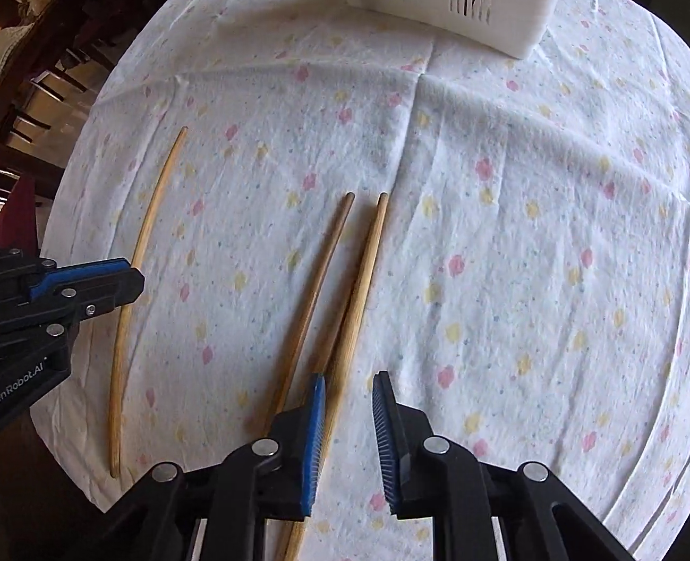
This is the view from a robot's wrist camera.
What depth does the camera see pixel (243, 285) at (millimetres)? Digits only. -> 161
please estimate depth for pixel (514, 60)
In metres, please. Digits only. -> 0.147
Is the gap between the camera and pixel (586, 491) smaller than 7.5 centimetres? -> No.
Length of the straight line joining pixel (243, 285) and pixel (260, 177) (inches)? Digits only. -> 2.3
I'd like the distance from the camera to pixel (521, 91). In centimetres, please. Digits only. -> 14.4
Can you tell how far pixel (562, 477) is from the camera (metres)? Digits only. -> 0.114
